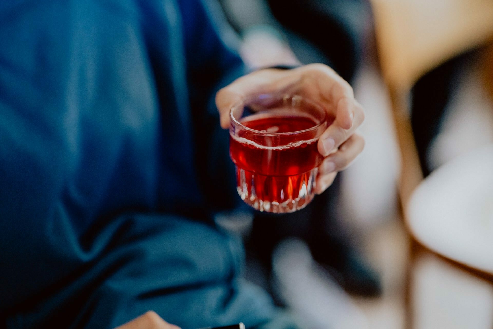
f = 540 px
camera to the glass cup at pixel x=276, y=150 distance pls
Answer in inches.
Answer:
About 15.6 in.
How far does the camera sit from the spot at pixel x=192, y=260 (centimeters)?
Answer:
Depth: 45.3 cm.
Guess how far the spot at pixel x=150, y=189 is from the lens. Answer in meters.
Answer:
Close to 0.481 m.
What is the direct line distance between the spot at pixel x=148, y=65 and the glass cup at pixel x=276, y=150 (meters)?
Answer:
The distance is about 0.155 m.
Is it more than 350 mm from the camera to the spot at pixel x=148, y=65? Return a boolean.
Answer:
true
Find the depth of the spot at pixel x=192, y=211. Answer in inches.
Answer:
Close to 20.3 in.
